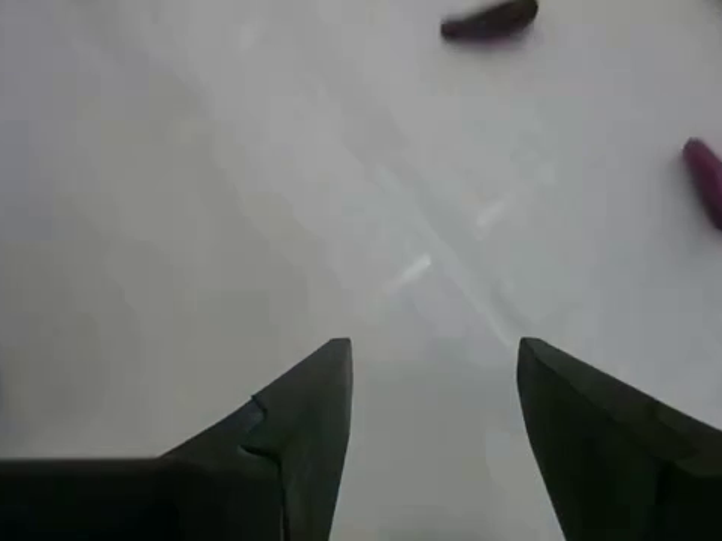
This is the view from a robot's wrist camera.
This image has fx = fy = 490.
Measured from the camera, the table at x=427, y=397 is 0.274 m away.
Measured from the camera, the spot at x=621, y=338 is 0.263 m away.
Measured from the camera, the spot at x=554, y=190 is 0.285 m away.
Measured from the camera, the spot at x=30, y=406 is 0.307 m away.
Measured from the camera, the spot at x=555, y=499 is 0.085 m away.
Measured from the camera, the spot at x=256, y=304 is 0.299 m away.
